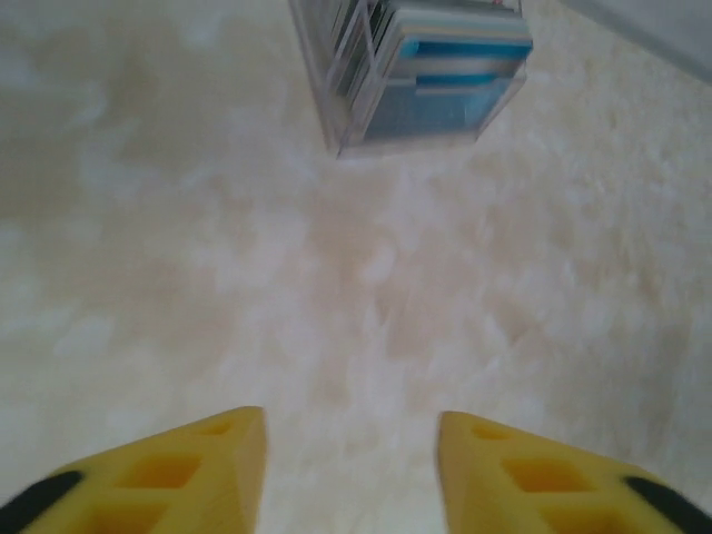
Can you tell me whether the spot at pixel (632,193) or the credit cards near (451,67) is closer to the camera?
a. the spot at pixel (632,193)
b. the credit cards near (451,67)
b. the credit cards near (451,67)
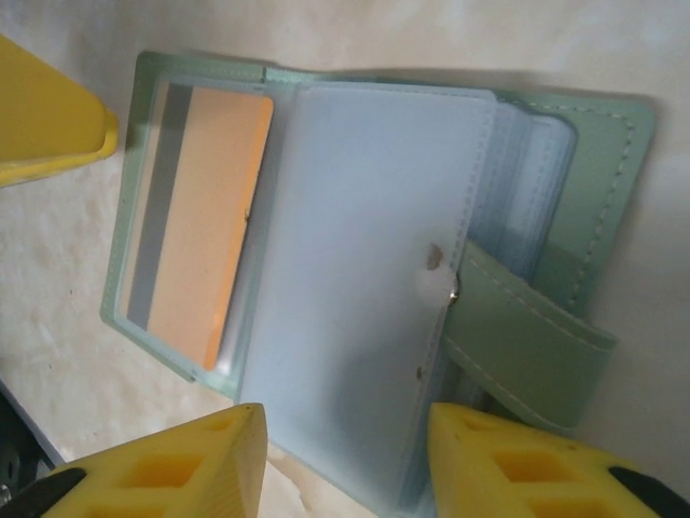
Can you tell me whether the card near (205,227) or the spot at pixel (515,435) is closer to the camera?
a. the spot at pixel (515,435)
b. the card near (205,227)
a. the spot at pixel (515,435)
